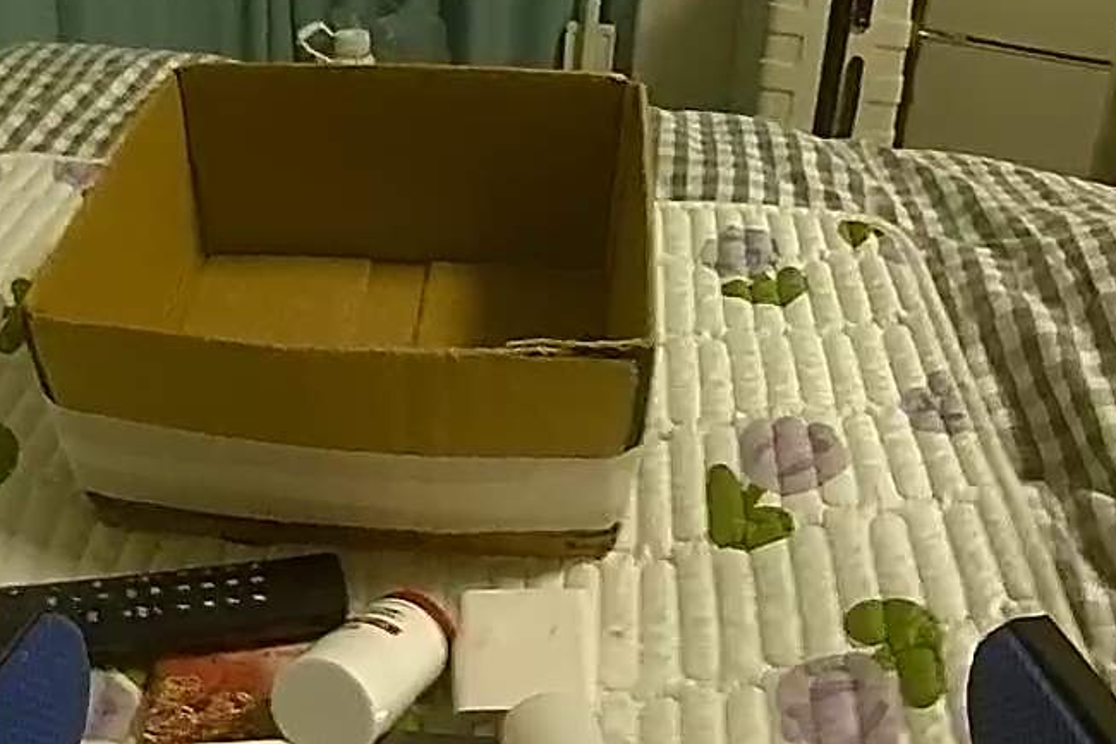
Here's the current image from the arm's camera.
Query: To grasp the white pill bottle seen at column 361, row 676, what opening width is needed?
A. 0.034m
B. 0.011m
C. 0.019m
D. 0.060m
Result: A
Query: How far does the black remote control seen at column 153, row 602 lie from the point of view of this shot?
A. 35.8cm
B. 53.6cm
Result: A
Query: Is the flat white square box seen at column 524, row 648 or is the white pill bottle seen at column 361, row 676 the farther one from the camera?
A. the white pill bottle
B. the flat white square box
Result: B
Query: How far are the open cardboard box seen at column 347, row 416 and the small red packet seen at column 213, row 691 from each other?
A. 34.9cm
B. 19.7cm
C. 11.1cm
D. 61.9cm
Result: C
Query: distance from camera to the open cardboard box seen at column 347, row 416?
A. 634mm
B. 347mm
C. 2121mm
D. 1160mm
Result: B
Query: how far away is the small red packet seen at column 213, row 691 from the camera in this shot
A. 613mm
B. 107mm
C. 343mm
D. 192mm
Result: C
